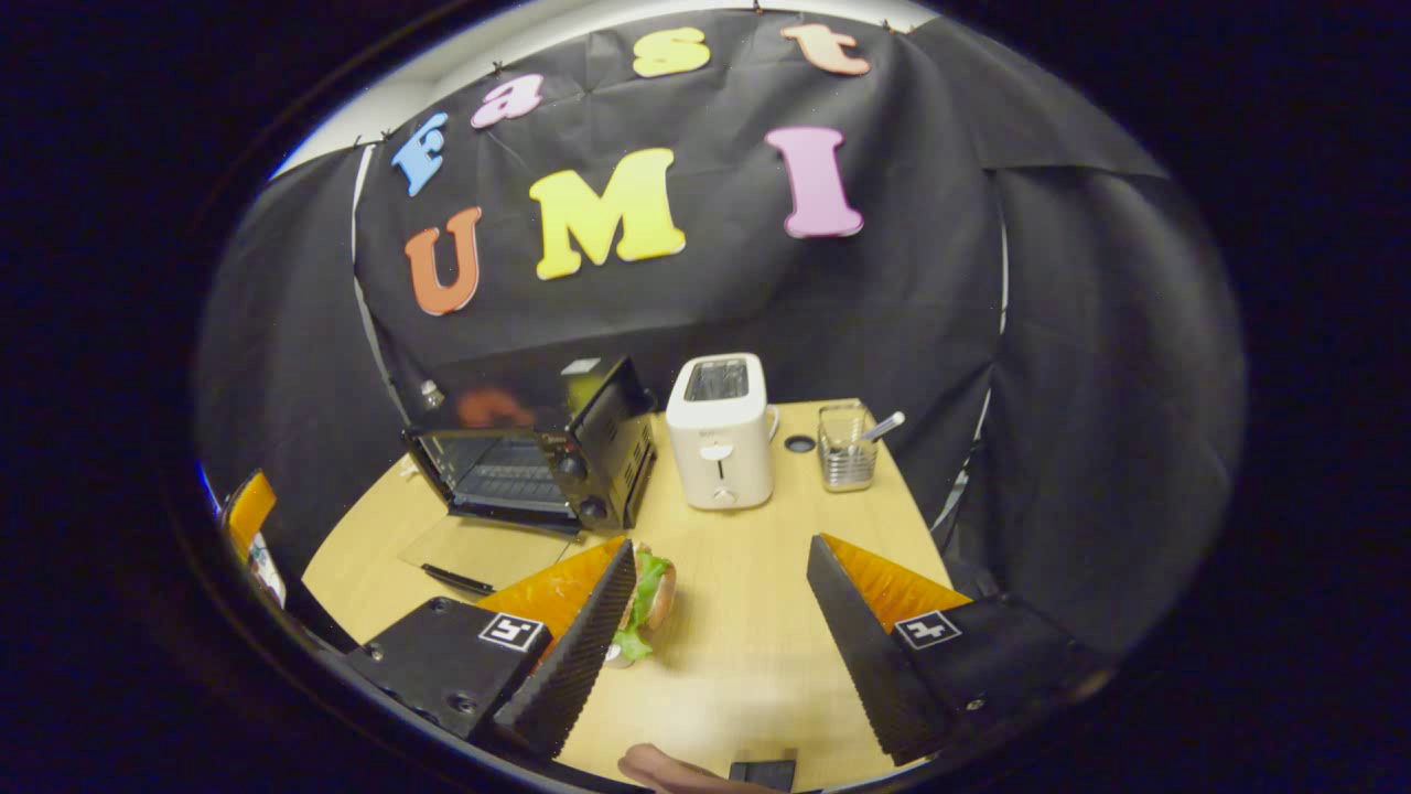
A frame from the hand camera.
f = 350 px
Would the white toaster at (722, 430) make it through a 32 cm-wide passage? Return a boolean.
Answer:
true
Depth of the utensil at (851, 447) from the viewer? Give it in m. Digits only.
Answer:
0.476
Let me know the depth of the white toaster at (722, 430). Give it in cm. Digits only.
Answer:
42.6
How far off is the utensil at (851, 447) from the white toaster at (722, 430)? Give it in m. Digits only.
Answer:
0.197
